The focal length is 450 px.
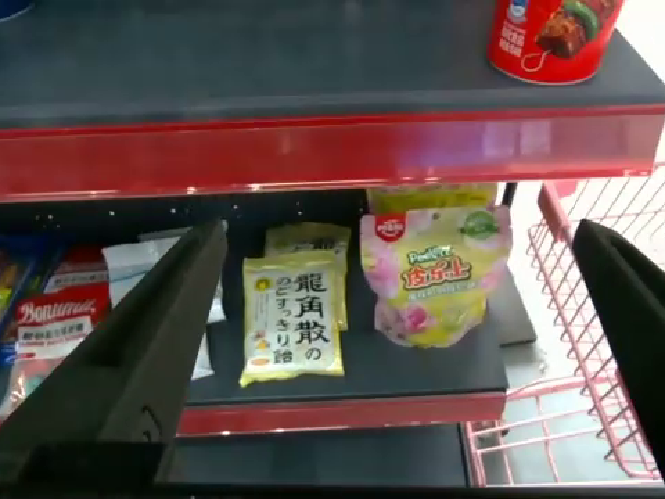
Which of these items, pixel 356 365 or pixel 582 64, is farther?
pixel 356 365

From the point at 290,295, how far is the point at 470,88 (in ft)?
1.44

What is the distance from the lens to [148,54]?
0.29 metres

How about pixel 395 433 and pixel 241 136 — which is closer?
pixel 241 136

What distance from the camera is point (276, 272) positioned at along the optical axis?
0.66m

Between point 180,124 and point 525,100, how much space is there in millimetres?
186

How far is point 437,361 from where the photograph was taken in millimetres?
585

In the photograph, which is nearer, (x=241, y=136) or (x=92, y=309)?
(x=241, y=136)

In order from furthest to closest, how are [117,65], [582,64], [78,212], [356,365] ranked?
1. [78,212]
2. [356,365]
3. [117,65]
4. [582,64]

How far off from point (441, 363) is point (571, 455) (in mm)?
611

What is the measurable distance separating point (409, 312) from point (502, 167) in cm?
32.1

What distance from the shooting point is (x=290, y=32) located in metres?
0.30

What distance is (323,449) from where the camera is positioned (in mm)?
900

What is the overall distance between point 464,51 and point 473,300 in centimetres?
34.1

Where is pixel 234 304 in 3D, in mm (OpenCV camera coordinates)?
(-138, 79, 658)

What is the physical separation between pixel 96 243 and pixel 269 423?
1.377 ft

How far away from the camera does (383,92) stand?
9.64 inches

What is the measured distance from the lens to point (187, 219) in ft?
2.41

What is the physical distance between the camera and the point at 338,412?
1.878 feet

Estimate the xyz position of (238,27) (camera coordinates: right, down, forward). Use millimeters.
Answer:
(-64, -152, 315)

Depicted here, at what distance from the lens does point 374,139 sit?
0.25 metres

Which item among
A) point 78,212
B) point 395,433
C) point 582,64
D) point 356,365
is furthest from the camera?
point 395,433

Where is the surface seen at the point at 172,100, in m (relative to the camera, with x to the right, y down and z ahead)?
(-0.087, -0.082, 0.254)
